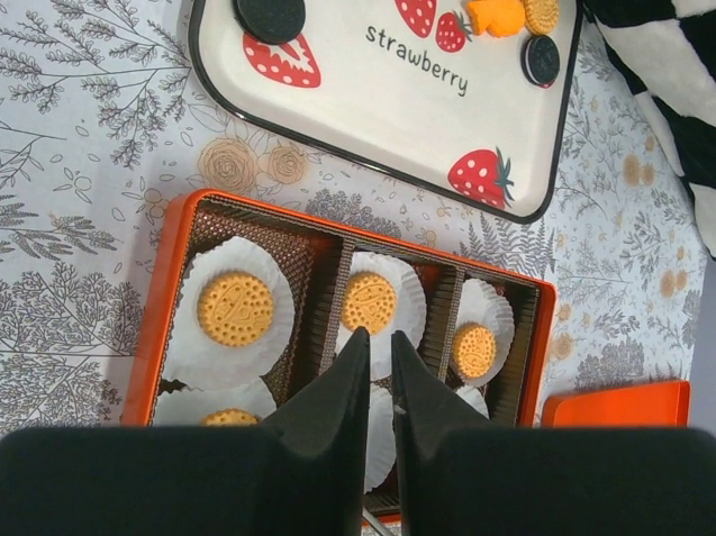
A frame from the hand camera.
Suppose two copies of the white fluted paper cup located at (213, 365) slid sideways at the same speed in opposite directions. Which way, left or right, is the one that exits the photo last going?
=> right
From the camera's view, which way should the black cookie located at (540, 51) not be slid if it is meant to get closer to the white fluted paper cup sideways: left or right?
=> right
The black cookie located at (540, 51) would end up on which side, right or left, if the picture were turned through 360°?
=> right
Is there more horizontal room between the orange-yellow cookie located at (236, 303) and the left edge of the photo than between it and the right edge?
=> no
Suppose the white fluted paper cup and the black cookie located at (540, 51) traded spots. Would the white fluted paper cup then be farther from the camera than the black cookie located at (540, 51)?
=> yes
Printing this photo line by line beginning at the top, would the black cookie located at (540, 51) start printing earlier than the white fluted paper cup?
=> yes
